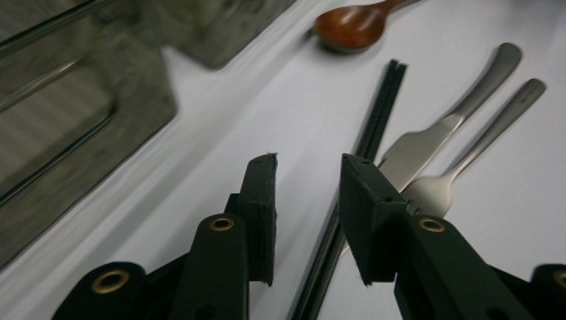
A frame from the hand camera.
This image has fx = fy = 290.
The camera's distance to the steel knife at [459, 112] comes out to 19.0 cm.
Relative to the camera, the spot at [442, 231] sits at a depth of 6.7 cm.
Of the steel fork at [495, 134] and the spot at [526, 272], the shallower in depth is the spot at [526, 272].
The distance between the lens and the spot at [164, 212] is 14.3 cm.
